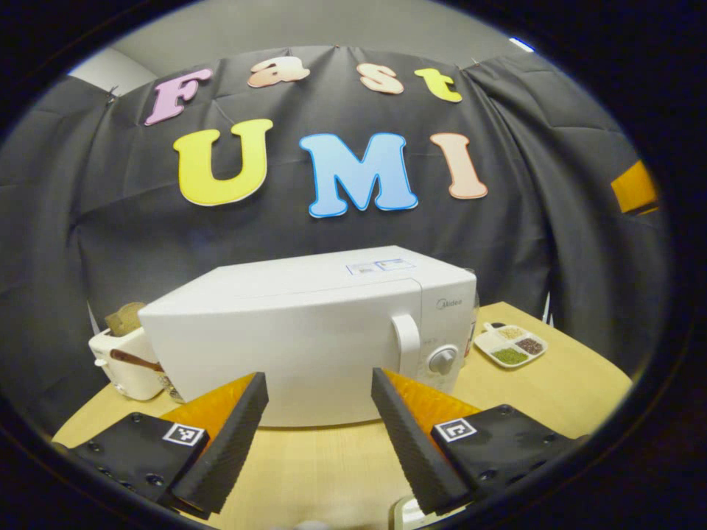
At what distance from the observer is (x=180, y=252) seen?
0.585 meters

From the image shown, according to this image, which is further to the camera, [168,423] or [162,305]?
[162,305]

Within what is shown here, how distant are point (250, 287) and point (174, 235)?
1.713 ft

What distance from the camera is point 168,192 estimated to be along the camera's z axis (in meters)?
0.550

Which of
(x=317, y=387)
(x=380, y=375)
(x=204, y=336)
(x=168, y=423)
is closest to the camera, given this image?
(x=168, y=423)

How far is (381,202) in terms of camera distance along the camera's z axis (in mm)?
734

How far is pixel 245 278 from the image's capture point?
34.8cm

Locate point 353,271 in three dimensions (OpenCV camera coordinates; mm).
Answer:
(0, 11, 329)

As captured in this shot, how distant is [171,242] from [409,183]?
81.2cm

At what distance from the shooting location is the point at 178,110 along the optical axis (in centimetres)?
53.6

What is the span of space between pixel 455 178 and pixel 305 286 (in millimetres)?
774

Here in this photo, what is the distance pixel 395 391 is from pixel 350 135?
0.826 metres

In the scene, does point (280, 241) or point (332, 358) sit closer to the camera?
point (332, 358)

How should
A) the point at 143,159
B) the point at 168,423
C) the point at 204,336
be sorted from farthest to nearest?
the point at 143,159 → the point at 204,336 → the point at 168,423

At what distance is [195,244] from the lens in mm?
601

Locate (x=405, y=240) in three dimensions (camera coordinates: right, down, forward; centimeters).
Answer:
(17.3, -9.2, 76.4)

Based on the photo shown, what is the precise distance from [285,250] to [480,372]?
2.123ft

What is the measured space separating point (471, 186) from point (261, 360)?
2.989ft

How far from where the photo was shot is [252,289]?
0.279 metres

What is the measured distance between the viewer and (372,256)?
440 millimetres

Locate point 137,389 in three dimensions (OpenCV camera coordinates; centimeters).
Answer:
(-42.4, 29.7, 25.6)

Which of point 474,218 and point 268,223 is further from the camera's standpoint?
point 474,218

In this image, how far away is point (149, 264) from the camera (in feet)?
1.796
